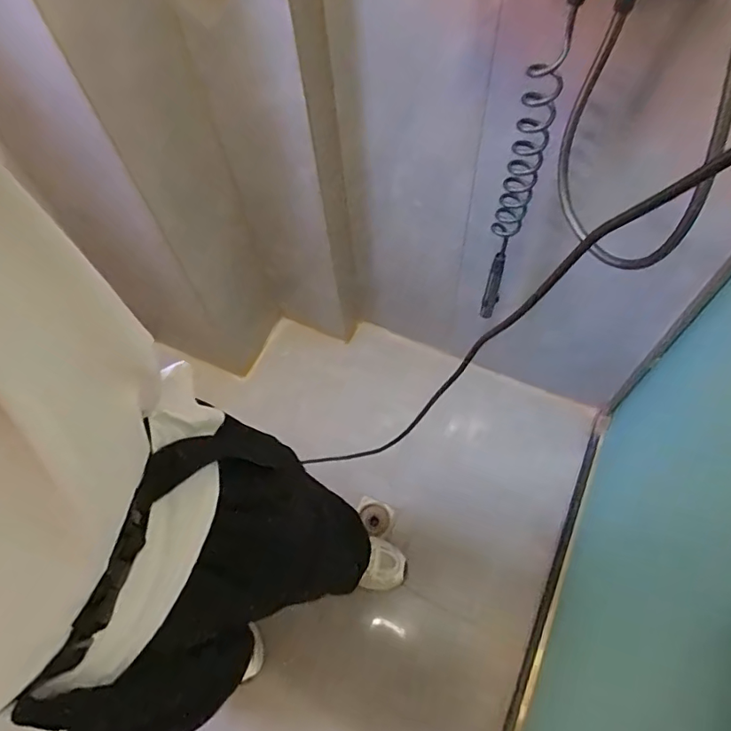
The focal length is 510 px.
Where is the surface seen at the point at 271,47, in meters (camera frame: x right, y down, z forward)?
(-0.149, -0.504, 0.797)

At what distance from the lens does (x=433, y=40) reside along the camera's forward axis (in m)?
0.719

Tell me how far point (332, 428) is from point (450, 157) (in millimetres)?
863

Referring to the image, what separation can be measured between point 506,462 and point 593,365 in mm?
385

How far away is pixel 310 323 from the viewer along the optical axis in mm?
1473

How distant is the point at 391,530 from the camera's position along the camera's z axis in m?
1.303

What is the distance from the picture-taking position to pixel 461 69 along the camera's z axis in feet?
2.325

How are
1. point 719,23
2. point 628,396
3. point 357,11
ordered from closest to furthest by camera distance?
point 719,23 < point 357,11 < point 628,396

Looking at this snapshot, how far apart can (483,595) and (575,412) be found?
52.5 centimetres

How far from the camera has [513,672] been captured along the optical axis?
1087mm

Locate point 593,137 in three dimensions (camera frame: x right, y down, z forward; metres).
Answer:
(0.350, -0.350, 0.780)

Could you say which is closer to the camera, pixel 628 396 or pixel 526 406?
pixel 628 396

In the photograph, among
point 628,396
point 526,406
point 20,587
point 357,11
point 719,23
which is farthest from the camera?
point 526,406

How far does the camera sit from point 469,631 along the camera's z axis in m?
1.148

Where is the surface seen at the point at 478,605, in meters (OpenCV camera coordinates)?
(0.256, 0.543, 1.163)

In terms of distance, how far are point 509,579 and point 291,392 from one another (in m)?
0.759

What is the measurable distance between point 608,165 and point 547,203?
4.15 inches

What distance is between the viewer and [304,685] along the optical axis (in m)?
1.170

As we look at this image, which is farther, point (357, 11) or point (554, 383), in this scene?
point (554, 383)

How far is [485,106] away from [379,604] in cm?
107.6

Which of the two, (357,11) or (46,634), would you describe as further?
(357,11)

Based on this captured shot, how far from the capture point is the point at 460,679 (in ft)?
3.671

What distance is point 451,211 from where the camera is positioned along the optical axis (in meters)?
0.965
